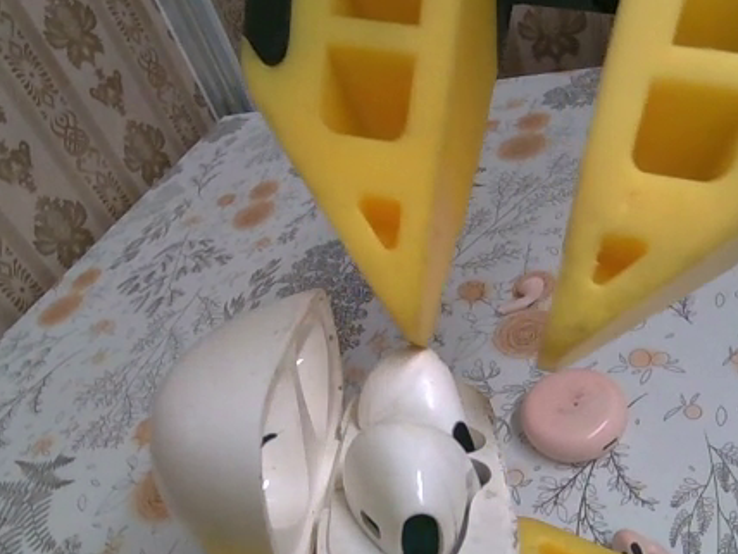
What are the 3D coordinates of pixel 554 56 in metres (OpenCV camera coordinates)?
(0.188, -0.222, 0.679)

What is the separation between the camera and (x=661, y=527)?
0.27 meters

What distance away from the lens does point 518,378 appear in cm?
35.6

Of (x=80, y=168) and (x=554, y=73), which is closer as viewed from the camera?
(x=554, y=73)

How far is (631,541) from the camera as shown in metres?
0.25

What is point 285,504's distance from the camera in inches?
2.50

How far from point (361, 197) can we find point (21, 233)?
0.62 meters

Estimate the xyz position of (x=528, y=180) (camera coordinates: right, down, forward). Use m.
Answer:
(0.121, -0.072, 0.505)

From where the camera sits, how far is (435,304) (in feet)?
0.30

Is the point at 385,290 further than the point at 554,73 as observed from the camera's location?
No

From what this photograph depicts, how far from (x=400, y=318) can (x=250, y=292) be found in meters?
0.44

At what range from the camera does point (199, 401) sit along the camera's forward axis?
6.4 centimetres

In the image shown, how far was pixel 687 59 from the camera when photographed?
0.07m

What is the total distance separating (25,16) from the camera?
2.079 feet

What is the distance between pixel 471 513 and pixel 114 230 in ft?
2.18

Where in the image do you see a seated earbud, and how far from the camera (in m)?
[404, 492], 0.061 m

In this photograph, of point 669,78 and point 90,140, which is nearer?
point 669,78

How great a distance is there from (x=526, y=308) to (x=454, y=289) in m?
0.06
